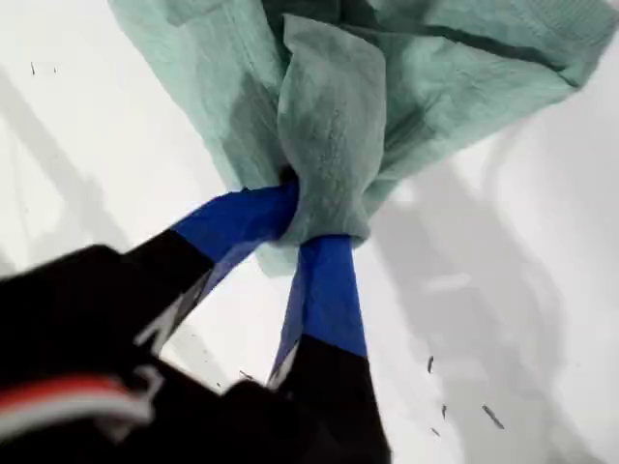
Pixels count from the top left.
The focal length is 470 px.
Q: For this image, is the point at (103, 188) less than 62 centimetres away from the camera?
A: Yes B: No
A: A
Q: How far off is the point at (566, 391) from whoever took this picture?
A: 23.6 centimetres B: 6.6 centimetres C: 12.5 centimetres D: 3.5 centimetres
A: A
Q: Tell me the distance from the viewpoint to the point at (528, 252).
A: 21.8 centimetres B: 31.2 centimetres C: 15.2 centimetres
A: A
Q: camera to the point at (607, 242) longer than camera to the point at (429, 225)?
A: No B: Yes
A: A
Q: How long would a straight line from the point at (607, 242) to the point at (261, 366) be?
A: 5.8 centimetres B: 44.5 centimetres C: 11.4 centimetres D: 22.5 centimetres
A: D
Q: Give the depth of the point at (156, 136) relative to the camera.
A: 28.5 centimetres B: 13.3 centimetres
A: A
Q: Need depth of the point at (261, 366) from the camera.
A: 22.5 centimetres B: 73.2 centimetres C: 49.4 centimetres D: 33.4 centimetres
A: D
